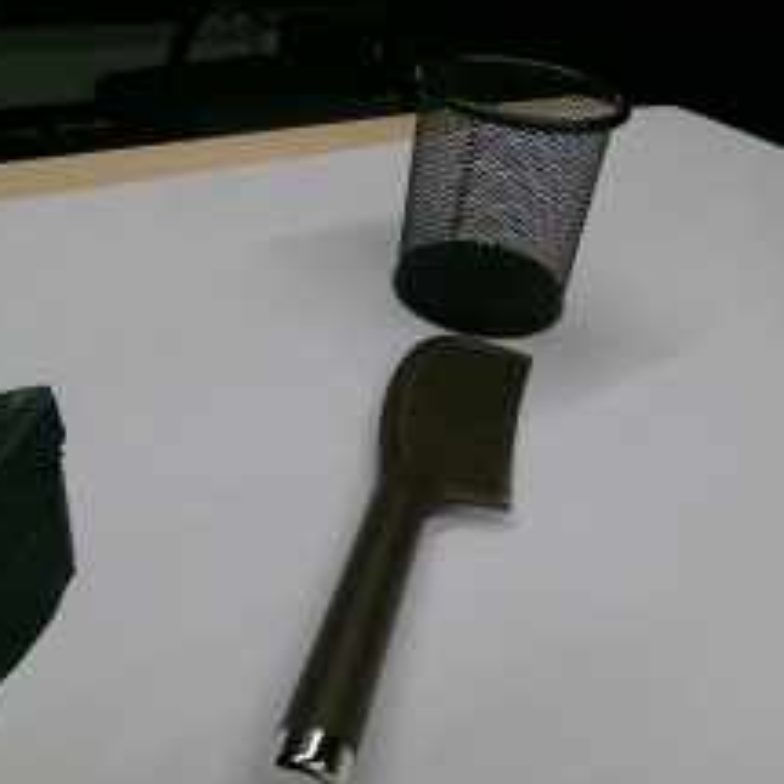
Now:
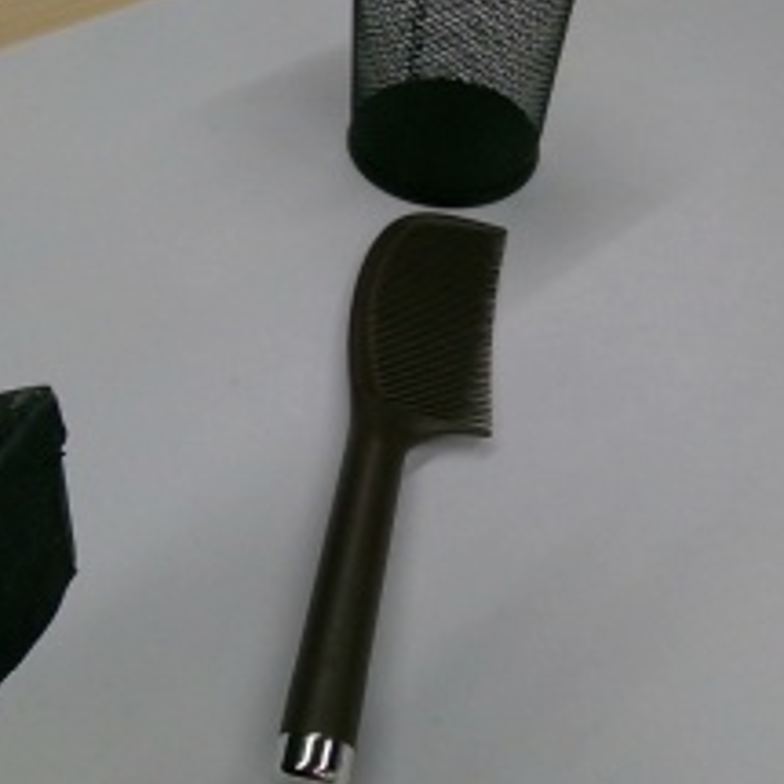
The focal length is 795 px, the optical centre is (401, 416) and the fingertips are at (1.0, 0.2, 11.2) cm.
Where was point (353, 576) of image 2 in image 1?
[370, 598]
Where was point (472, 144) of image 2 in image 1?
[503, 290]
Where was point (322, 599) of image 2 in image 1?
[337, 614]
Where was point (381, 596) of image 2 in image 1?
[393, 628]
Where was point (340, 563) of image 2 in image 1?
[358, 585]
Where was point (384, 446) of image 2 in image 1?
[409, 499]
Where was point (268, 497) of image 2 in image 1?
[289, 541]
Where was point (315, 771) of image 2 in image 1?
[312, 766]
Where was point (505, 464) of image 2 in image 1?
[522, 539]
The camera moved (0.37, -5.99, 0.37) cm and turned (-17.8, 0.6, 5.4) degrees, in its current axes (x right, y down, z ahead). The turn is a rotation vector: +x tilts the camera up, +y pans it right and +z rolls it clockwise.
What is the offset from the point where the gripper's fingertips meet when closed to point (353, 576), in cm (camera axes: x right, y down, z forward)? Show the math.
Same point in image 1: (370, 598)
Lens distortion: small
Corrected for the turn = (370, 598) rotated by (17.8, -0.6, -5.4) degrees = (368, 351)
Parallax in y = 351 - 576 = -225 px
Pixels from centre = 351 - 416 = -65 px
Depth = (focal length · move down - pixels from centre · move ahead) / parallax = (795 · (-5.99) - (-65) · 0.37) / (-225) = (-4762.05 - (-24.05)) / (-225) = -4738 / (-225) = 21.1 cm
Right of the camera = (x - centre x) · depth / focal length = (353 - 401) · 21.1 / 795 = -1.3 cm
Down from the camera = (y - centre y) · depth / focal length = (576 - 416) · 21.1 / 795 = 4.2 cm
Offset = (right, down, depth) - fingertips = (-1.3, 4.2, 21.1) - (1.0, 0.2, 11.2) = (-2.3, 4.0, 9.9) cm
Between the fingers? no
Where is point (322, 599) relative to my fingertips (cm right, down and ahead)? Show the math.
Same point in image 1: (337, 614)
Lens distortion: small
Corrected for the turn = (337, 614) rotated by (17.8, -0.6, -5.4) degrees = (337, 369)
Parallax in y = 369 - 599 = -230 px
Pixels from centre = 369 - 416 = -47 px
Depth = (focal length · move down - pixels from centre · move ahead) / parallax = (795 · (-5.99) - (-47) · 0.37) / (-230) = (-4762.05 - (-17.39)) / (-230) = -4744.66 / (-230) = 20.6 cm
Right of the camera = (x - centre x) · depth / focal length = (322 - 401) · 20.6 / 795 = -2.0 cm
Down from the camera = (y - centre y) · depth / focal length = (599 - 416) · 20.6 / 795 = 4.7 cm
Offset = (right, down, depth) - fingertips = (-2.0, 4.7, 20.6) - (1.0, 0.2, 11.2) = (-3.0, 4.5, 9.4) cm
Between the fingers? no
